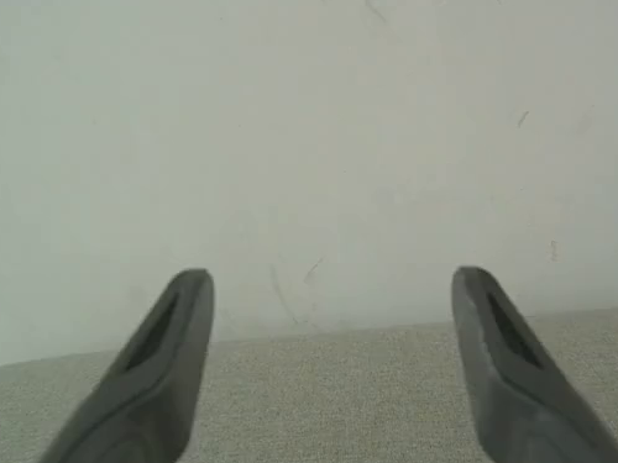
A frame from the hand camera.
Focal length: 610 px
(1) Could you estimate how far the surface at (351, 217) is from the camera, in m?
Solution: The estimated depth of the surface at (351, 217) from the camera is 0.535 m.
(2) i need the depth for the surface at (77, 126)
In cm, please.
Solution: In camera coordinates, the surface at (77, 126) has a depth of 52.3 cm.
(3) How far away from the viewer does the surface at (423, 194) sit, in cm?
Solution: The surface at (423, 194) has a depth from the camera of 51.8 cm.
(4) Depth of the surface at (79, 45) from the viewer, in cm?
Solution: The camera is separated from the surface at (79, 45) by 49.3 cm.
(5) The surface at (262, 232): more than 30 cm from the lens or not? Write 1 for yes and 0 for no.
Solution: 1
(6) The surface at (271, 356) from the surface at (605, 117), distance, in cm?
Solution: The direct distance between the surface at (271, 356) and the surface at (605, 117) works out to 32.2 cm.
